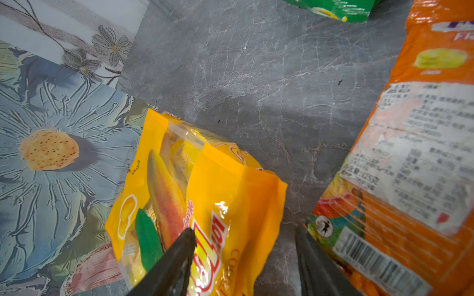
If the photo were read like a map with north at the top, which of the green packet at <349, 10> or the yellow-orange snack packet at <208, 189> would be further south?
the yellow-orange snack packet
Ranked by vertical place in the image, with rank 1 nearest the top edge, which of the yellow-orange snack packet at <208, 189> or the green packet at <349, 10> has the higher-numbered rank?
the yellow-orange snack packet
With a horizontal ruler's zero at the left edge of the photo, which has the smaller reading, the green packet at <349, 10> or the yellow-orange snack packet at <208, 189>?
the yellow-orange snack packet
A point further along the ray from the green packet at <349, 10> past the yellow-orange snack packet at <208, 189> lies on which side of the yellow-orange snack packet at <208, 189>, left or right?
left
